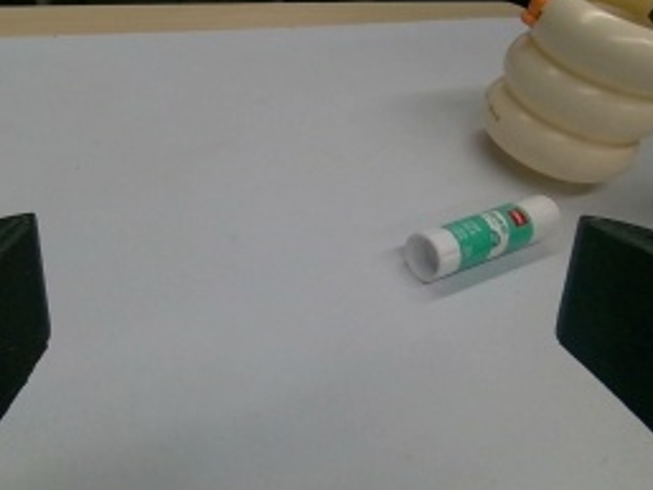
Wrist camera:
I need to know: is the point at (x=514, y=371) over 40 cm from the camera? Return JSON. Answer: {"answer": false}
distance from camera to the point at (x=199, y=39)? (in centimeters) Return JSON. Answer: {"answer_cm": 42.4}
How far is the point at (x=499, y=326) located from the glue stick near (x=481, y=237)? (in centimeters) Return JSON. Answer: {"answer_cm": 4.6}
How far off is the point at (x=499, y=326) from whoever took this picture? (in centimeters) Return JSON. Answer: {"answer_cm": 28.4}
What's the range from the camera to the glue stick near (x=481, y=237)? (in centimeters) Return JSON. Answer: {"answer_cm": 29.4}
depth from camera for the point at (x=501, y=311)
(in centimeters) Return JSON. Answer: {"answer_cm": 29.2}
